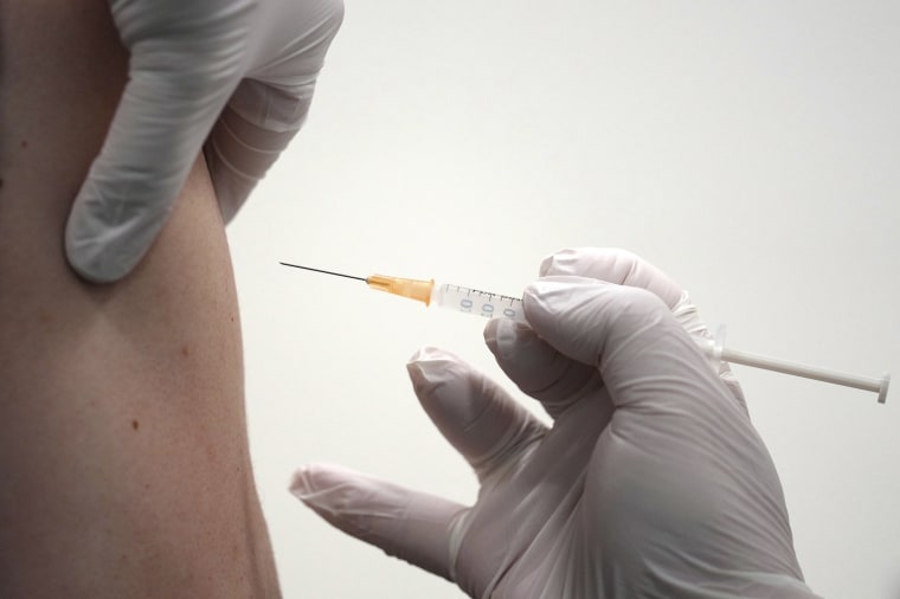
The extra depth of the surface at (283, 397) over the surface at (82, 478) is 0.195 m.
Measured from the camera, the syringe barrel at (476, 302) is 0.266 m away.
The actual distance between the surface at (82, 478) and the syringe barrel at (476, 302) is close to 0.118 m.
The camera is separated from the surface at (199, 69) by 0.197 m.
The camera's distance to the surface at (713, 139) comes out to 0.380 m.
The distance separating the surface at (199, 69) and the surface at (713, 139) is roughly 0.242 m.
